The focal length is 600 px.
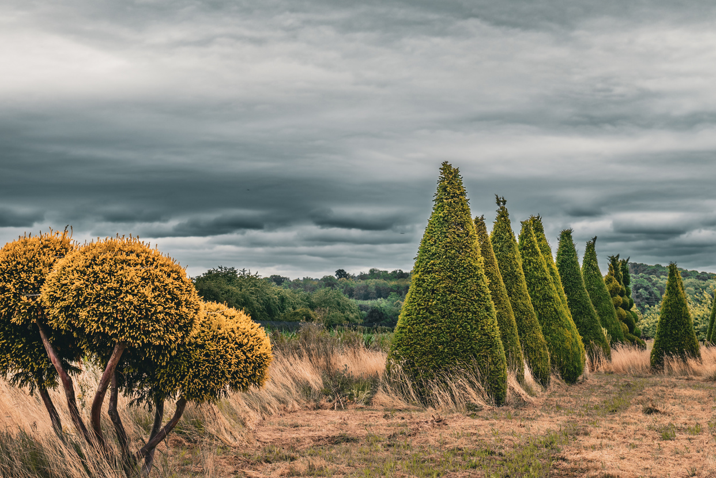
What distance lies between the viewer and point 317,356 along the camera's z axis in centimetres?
1419

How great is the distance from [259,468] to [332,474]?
3.11 ft

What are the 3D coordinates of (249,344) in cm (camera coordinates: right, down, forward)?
(-106, 103, 586)

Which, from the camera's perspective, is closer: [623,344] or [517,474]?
[517,474]

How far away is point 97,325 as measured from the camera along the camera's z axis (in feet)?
16.2

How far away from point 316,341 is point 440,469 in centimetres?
784

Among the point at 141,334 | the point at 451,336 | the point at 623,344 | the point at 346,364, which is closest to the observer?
the point at 141,334

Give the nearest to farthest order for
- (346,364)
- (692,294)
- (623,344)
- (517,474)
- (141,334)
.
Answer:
(141,334) → (517,474) → (346,364) → (623,344) → (692,294)

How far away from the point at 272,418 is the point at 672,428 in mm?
6543

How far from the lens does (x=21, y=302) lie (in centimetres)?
546

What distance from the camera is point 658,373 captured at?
1884 cm

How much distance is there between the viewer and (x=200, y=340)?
554 centimetres

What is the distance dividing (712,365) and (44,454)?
18.5m

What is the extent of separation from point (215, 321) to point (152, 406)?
3.08 m

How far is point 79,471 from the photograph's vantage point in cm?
533

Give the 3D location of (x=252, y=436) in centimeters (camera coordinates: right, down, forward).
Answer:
(-155, 290, 875)

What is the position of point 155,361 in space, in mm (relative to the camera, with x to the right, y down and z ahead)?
(-1837, 1112, 5440)

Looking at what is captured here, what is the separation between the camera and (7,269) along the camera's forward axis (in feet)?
18.3

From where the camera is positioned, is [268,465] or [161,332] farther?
[268,465]

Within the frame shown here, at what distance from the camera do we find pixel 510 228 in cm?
1543

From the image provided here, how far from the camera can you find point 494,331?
11469mm

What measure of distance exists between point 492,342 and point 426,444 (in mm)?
3588

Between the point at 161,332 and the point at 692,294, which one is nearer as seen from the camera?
the point at 161,332
